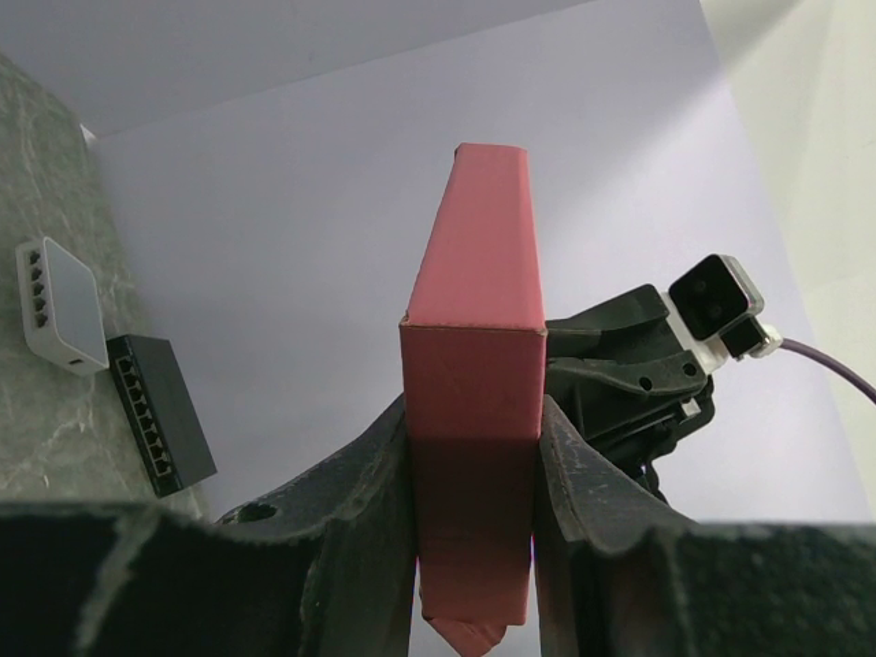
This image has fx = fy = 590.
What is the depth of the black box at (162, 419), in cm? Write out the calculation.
Actual size ~ 15.6 cm
Endpoints: (131, 336), (187, 486)
Apparent size = sqrt((187 - 131)**2 + (486 - 336)**2) = 160 px
Depth = focal length * actual size / apparent size = 590 * 15.6 / 160 = 57.5 cm
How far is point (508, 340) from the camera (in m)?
0.10
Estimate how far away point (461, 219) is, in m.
0.14
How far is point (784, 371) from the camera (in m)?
0.90
